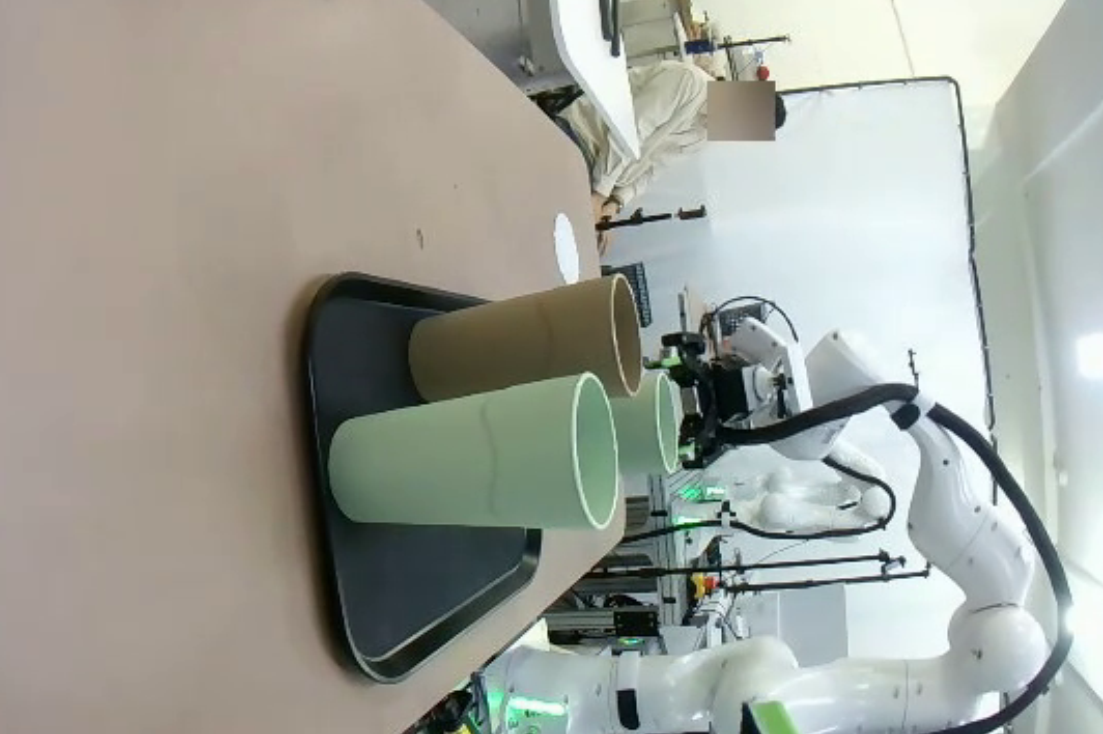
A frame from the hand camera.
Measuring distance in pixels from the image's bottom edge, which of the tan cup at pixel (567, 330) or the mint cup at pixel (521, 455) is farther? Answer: The tan cup.
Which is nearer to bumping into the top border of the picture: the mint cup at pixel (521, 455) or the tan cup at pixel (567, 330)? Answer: The tan cup.
